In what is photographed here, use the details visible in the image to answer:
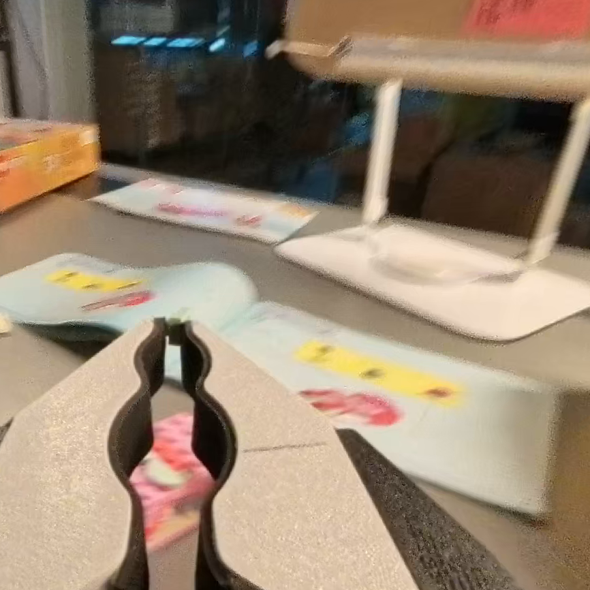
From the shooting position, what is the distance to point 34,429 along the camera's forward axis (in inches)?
3.36

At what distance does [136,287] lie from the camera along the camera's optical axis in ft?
1.23

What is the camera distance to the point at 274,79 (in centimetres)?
439.4

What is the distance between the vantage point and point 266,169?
4.36 meters

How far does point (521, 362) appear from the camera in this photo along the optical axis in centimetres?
38.4

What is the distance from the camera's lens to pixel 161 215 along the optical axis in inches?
23.06

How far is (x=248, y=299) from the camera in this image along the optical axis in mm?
407

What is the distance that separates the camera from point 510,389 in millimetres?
349

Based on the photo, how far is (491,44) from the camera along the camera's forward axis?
1.413ft

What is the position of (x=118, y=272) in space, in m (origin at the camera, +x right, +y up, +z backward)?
(-0.150, 0.017, -0.439)
